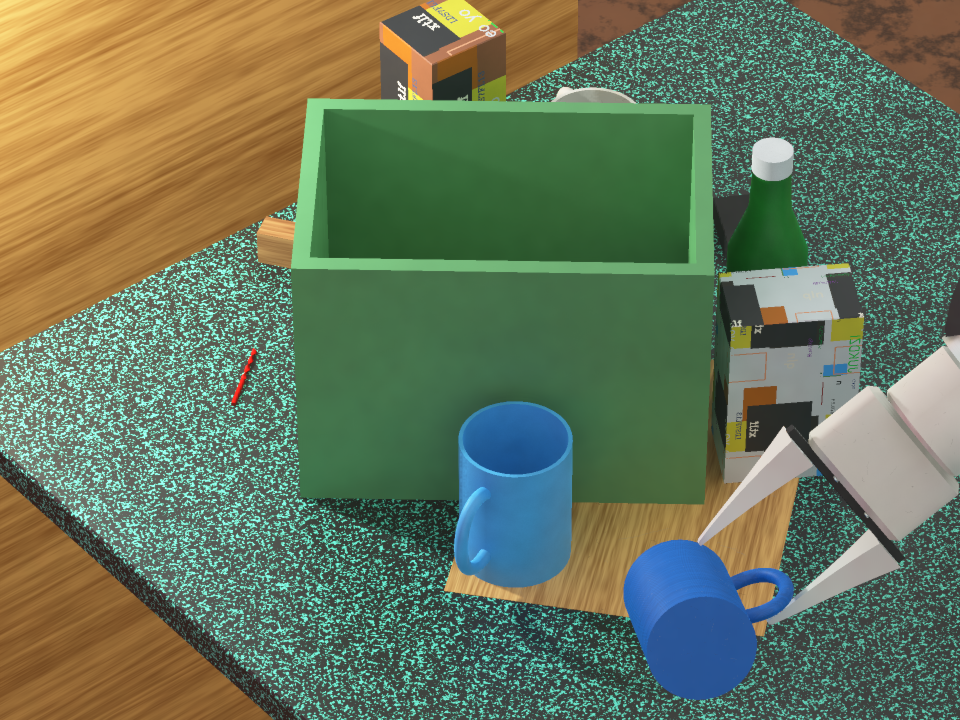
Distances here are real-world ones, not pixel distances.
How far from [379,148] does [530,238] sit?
14.1 cm

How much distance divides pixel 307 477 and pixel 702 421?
0.297 metres

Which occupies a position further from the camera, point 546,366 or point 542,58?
point 542,58

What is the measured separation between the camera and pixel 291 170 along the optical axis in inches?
146.05

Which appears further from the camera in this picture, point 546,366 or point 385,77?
point 385,77

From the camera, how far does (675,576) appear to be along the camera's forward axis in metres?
2.766

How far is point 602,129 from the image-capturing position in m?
3.105

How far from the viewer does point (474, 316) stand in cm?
298.3

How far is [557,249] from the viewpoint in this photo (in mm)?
3181

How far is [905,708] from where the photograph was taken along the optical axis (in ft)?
9.626

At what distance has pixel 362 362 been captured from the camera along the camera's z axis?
3014 millimetres

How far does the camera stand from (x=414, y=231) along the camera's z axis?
3174 mm

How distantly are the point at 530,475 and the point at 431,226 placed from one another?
289 millimetres

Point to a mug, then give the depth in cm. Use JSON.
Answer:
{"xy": [514, 494], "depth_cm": 296.8}

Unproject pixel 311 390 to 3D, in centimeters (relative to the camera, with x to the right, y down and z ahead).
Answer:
(-12.2, 2.2, 303.3)

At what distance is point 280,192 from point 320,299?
2.458 feet

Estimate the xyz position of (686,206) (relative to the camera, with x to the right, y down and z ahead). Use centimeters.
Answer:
(15.6, -11.6, 315.1)

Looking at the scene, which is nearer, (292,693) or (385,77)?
(292,693)

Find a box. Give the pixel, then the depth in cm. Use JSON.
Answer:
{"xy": [781, 357], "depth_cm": 303.6}
